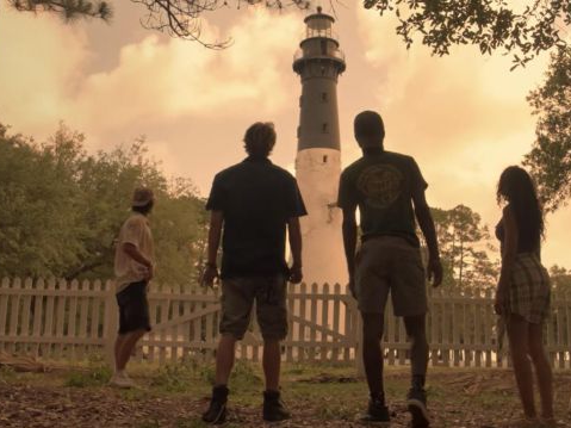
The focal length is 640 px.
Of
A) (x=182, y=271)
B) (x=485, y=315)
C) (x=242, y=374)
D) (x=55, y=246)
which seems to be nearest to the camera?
(x=242, y=374)

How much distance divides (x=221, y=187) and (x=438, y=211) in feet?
120

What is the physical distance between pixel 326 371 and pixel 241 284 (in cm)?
591

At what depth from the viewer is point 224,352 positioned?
4.25 metres

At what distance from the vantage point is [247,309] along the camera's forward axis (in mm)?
4354

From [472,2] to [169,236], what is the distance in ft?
76.9

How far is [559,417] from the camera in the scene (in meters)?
4.99

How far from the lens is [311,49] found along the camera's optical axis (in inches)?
1148

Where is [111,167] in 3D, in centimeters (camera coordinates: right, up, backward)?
(-830, 222, -3101)

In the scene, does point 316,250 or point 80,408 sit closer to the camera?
point 80,408

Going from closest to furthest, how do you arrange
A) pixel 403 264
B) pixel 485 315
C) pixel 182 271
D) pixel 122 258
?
pixel 403 264, pixel 122 258, pixel 485 315, pixel 182 271

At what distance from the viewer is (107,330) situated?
1032 centimetres

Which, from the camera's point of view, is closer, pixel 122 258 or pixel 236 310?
pixel 236 310

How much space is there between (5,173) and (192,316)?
16570mm

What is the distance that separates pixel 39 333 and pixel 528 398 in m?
8.81

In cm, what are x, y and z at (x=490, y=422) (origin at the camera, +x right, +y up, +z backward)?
(146, -149, -452)

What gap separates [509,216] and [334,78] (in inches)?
999

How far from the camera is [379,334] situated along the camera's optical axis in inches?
163

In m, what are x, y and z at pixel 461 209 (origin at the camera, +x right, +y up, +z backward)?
(11.13, 0.30, -40.05)

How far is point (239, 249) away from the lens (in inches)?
171

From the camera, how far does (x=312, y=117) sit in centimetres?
2693

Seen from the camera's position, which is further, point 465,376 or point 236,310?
point 465,376

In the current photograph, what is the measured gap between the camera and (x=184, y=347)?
10890mm
